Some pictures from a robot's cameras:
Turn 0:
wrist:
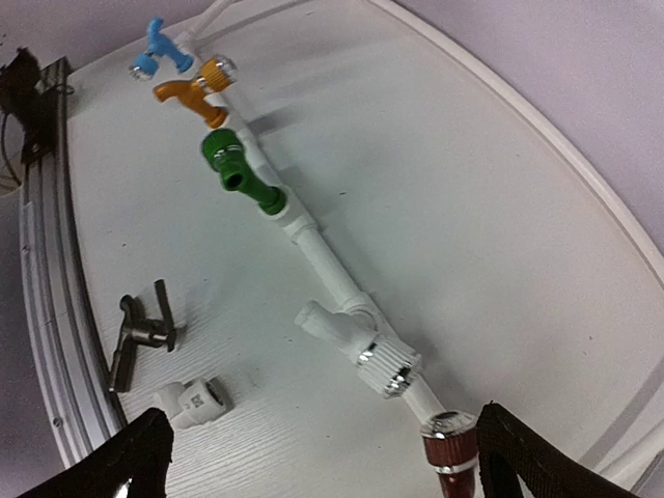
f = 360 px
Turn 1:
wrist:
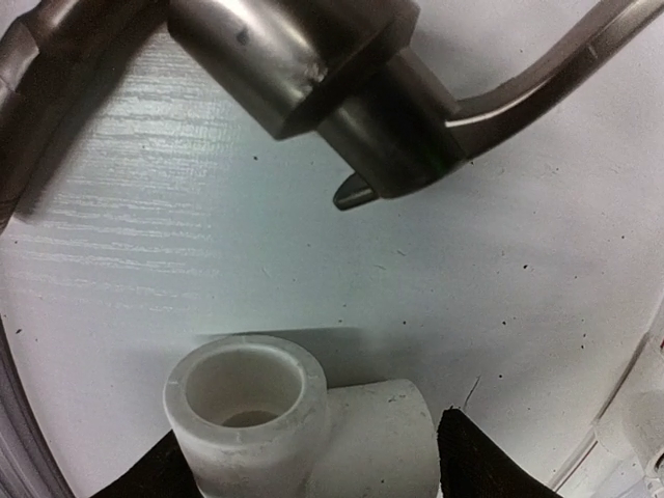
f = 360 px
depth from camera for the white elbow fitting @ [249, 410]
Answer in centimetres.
8.0

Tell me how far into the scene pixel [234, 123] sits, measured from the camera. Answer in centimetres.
6.5

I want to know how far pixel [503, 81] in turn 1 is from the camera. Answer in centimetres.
7.1

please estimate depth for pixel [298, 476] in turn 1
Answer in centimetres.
6.0

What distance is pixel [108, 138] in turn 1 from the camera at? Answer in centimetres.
6.1

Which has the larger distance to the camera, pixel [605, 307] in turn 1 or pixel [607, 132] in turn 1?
pixel [605, 307] in turn 1

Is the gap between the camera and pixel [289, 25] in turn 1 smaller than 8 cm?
Yes

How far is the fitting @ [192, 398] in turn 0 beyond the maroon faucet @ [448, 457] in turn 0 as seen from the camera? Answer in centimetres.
10.4

